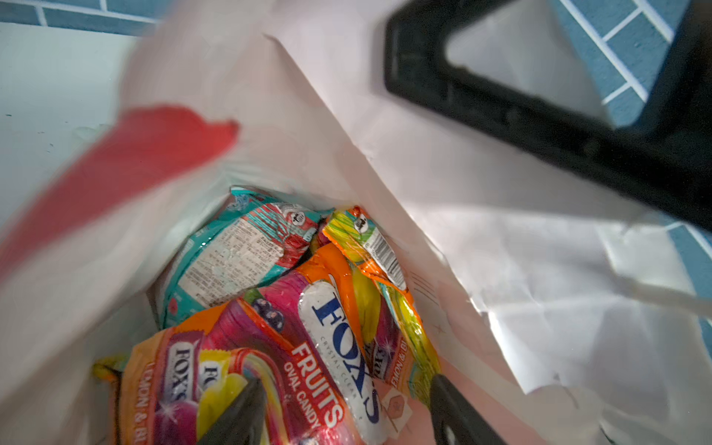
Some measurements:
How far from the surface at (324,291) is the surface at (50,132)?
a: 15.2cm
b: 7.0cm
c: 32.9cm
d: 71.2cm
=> c
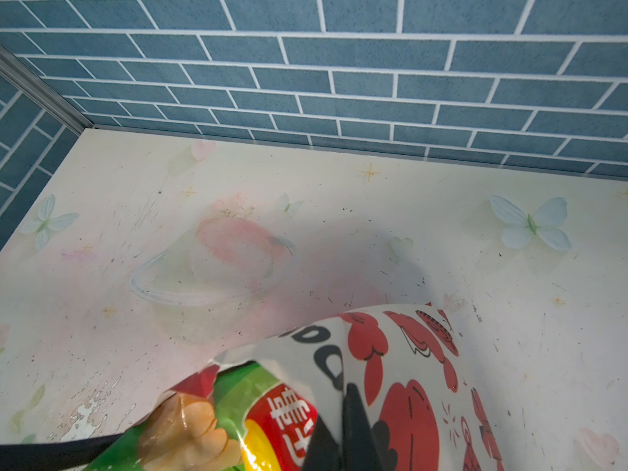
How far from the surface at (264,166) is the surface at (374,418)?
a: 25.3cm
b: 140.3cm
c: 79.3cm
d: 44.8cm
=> d
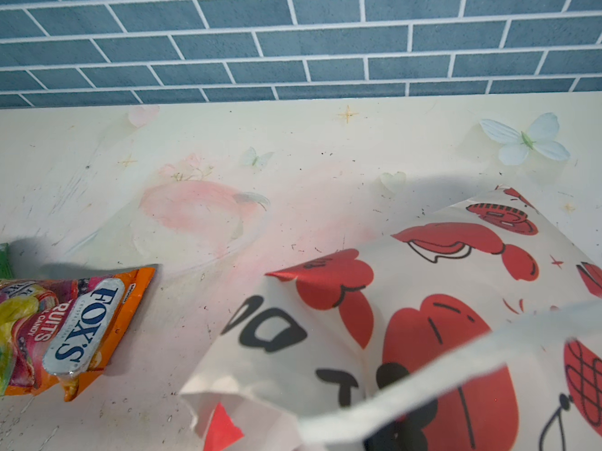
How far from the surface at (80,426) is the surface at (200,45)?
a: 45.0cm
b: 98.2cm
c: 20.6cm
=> a
